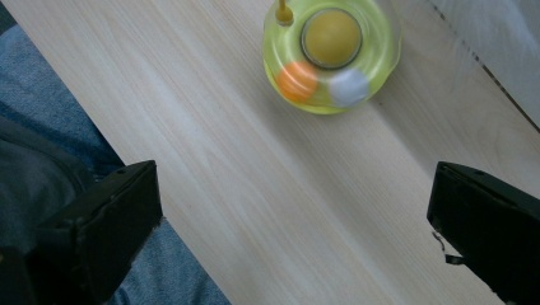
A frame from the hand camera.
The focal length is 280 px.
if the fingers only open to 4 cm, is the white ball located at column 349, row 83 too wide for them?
no
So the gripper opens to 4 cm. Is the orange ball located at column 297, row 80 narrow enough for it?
yes
